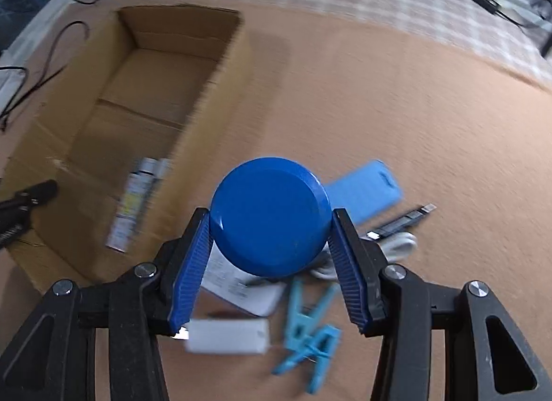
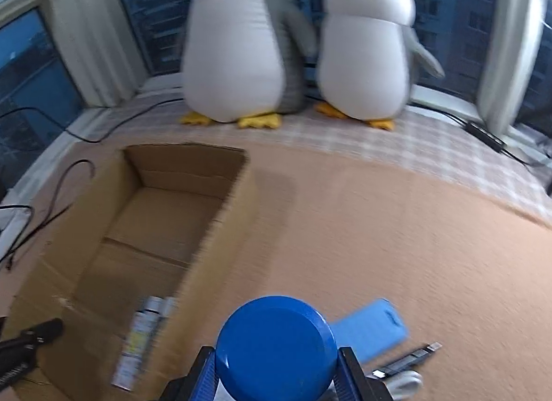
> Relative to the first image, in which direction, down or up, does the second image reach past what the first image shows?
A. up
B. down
A
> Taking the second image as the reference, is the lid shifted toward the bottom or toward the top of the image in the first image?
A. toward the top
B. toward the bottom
A
